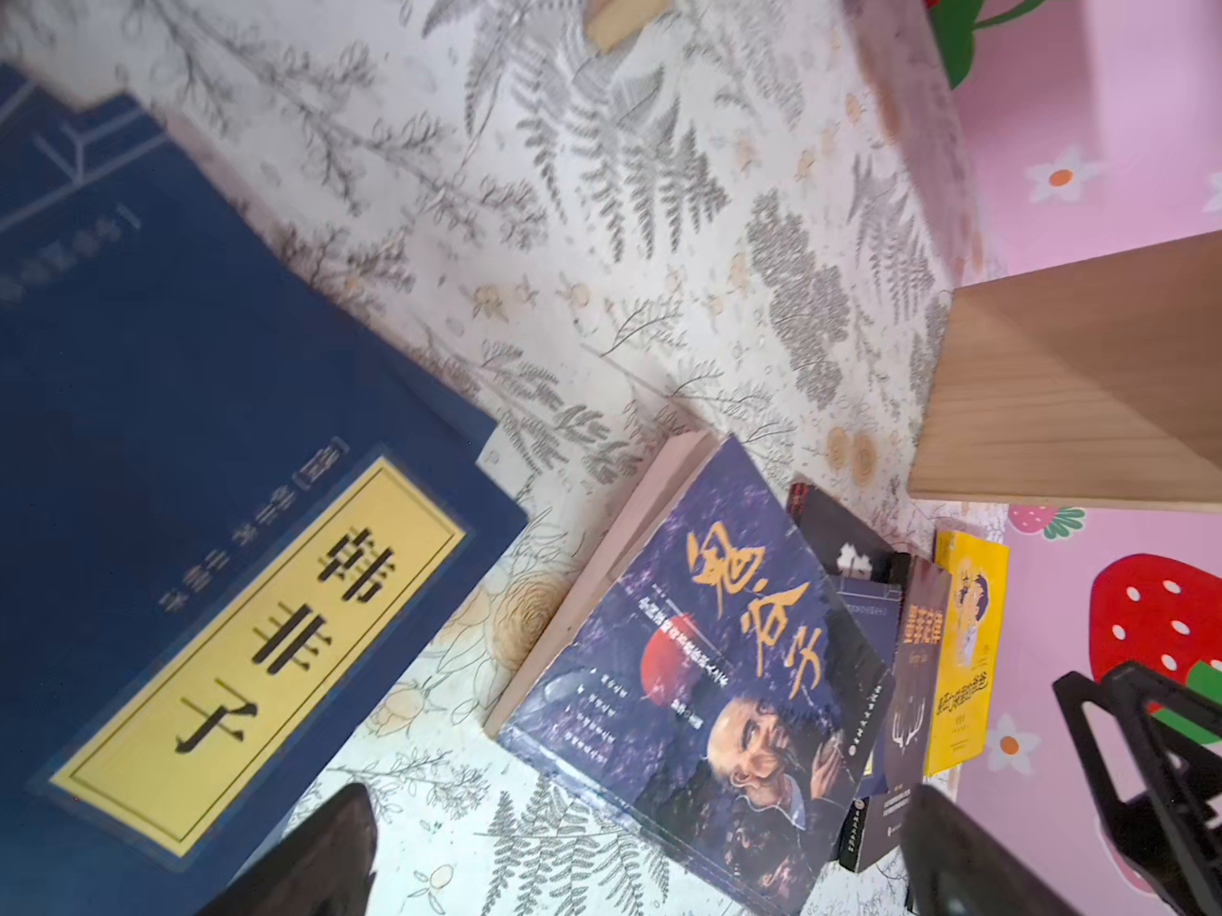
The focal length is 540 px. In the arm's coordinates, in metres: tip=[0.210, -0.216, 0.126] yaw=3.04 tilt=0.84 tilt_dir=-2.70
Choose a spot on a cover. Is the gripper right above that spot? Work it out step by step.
Cover: at (708, 710)
Where the gripper would land: (398, 641)
Error right in the picture ≈ 0.115 m
Error up in the picture ≈ -0.046 m
Picture right, in the arm's axes = (cos(yaw), sin(yaw)) = (cos(3.04), sin(3.04)) = (-0.995, 0.101)
Picture up, in the arm's axes = (-sin(yaw), cos(yaw)) = (-0.101, -0.995)
Move = error right · picture right + error up · picture up = 0.115 · (-0.995, 0.101) + (-0.046) · (-0.101, -0.995) = (-0.110, 0.057) m
New position = tip + move = (0.210, -0.216) + (-0.110, 0.057) = (0.100, -0.159) m
Distance to move = √((-0.110)² + 0.057²) = 0.124 m
Lined up (within 0.02 m)? 0.124 ≥ 0.02, so no
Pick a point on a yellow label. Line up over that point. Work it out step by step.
Yellow label: at (168, 764)
Where the gripper would land: (398, 641)
Error right in the picture ≈ -0.060 m
Error up in the picture ≈ -0.005 m
Picture right, in the arm's axes = (cos(yaw), sin(yaw)) = (cos(3.04), sin(3.04)) = (-0.995, 0.101)
Picture up, in the arm's axes = (-sin(yaw), cos(yaw)) = (-0.101, -0.995)
Move = error right · picture right + error up · picture up = -0.060 · (-0.995, 0.101) + (-0.005) · (-0.101, -0.995) = (0.060, -0.001) m
New position = tip + move = (0.210, -0.216) + (0.060, -0.001) = (0.270, -0.217) m
Distance to move = √(0.060² + (-0.001)²) = 0.060 m
Already lined up (within 0.02 m)? 0.060 ≥ 0.02, so no
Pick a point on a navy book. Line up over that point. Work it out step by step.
Navy book: at (200, 523)
Where the gripper would land: (398, 641)
Error right in the picture ≈ -0.051 m
Error up in the picture ≈ 0.043 m
Picture right, in the arm's axes = (cos(yaw), sin(yaw)) = (cos(3.04), sin(3.04)) = (-0.995, 0.101)
Picture up, in the arm's axes = (-sin(yaw), cos(yaw)) = (-0.101, -0.995)
Move = error right · picture right + error up · picture up = -0.051 · (-0.995, 0.101) + 0.043 · (-0.101, -0.995) = (0.046, -0.048) m
New position = tip + move = (0.210, -0.216) + (0.046, -0.048) = (0.256, -0.264) m
Distance to move = √(0.046² + (-0.048)²) = 0.066 m
Already lined up (within 0.02 m)? 0.066 ≥ 0.02, so no
